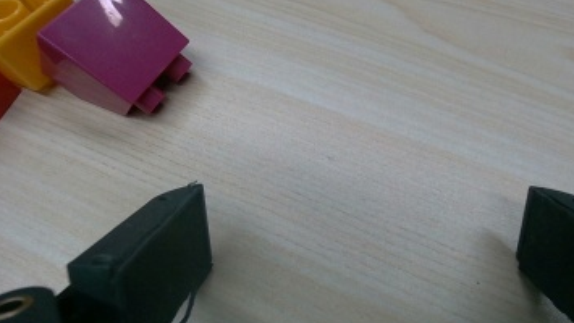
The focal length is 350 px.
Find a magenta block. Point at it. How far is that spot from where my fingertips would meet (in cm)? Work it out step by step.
Where the fingertips would meet: pixel (360, 204), depth ≈ 11.2 cm
Magenta block: pixel (110, 44), depth ≈ 10.8 cm
Forward = object depth - fingertip depth = 10.8 - 11.2 = -0.4 cm
Right of the fingertips ≈ -7.7 cm
Down from the fingertips ≈ -5.0 cm
Total distance = √(forward² + right² + down²) = √((-0.4)² + (-7.7)² + (-5.0)²) = 9.2 cm
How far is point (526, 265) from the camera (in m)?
0.095
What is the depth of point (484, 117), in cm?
12.6
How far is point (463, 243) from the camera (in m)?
0.104
